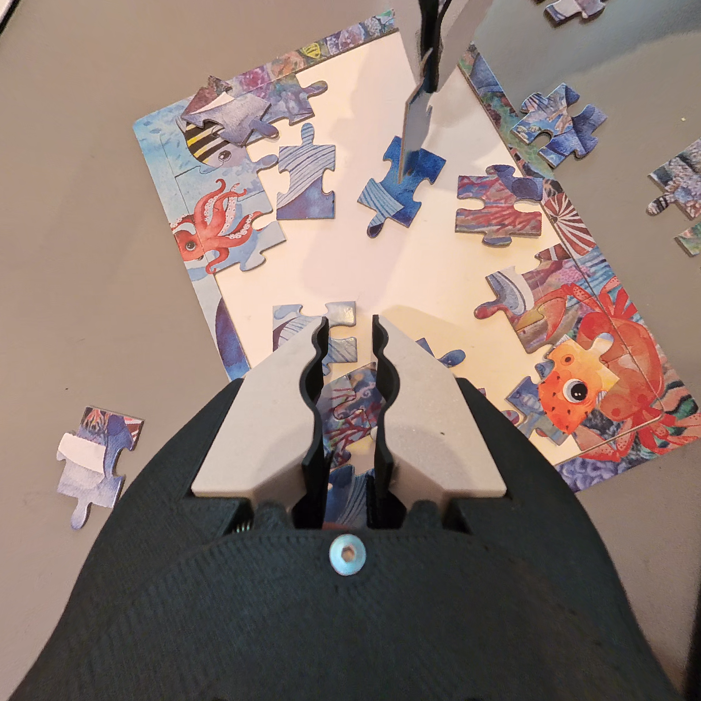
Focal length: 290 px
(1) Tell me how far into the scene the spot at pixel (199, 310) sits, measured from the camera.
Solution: 6.7 inches
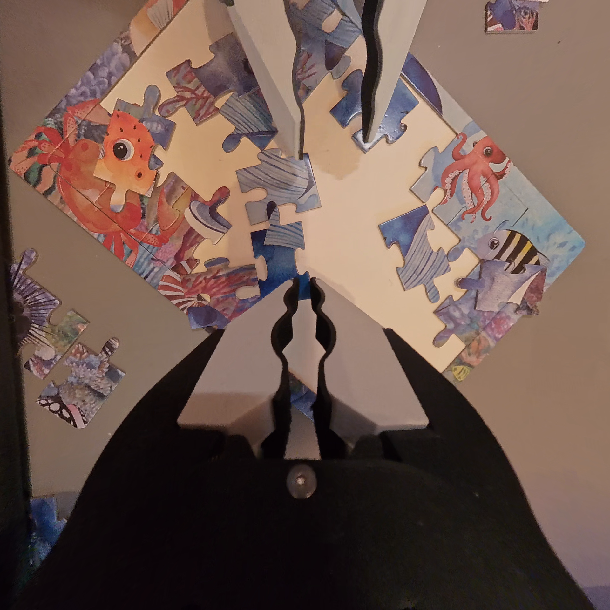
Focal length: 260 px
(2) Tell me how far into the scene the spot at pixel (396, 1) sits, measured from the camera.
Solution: 3.9 inches
